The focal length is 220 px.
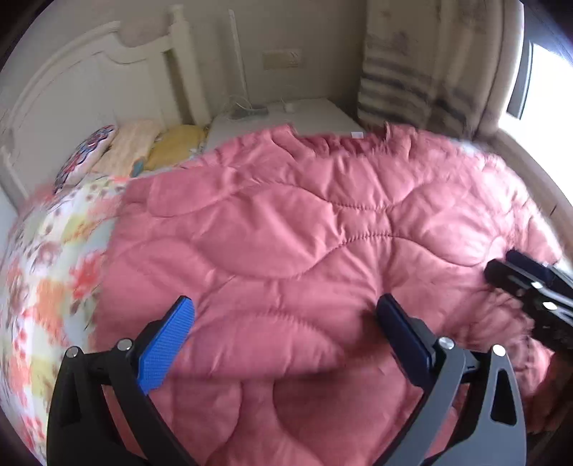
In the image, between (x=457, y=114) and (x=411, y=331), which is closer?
(x=411, y=331)

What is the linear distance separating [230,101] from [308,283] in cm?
92.0

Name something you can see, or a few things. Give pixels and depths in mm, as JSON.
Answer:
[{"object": "large pink quilted coat", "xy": [304, 244], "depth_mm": 115}]

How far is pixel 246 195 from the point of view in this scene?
138mm

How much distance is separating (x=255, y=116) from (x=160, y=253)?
77.2 centimetres

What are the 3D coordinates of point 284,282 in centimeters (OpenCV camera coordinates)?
(-0.1, 2.2, 10.7)

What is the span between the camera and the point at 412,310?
9.8cm

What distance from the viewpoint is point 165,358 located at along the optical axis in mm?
71

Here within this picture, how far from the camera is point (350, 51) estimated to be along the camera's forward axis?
2.186 feet

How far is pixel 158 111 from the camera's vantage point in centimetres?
70.9

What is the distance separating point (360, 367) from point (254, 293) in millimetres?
64

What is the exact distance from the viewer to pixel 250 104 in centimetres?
80.0

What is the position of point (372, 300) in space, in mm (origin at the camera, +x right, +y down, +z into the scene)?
(44, 33, 103)

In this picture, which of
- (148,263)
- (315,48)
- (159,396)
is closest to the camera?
(159,396)

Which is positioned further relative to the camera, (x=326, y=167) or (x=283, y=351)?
(x=326, y=167)

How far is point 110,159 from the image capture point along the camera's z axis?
533mm

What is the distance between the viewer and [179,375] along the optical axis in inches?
3.37
